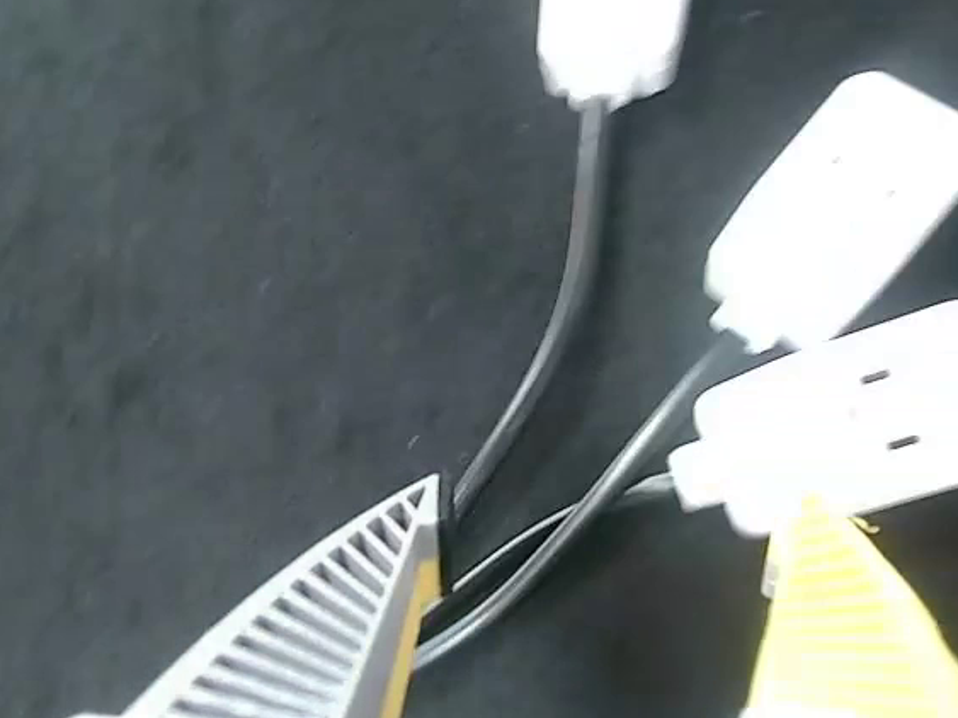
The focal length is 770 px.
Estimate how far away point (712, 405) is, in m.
0.145
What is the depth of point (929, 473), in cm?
13.3
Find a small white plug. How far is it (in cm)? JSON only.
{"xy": [610, 24], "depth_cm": 17.5}
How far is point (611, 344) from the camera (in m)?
0.170
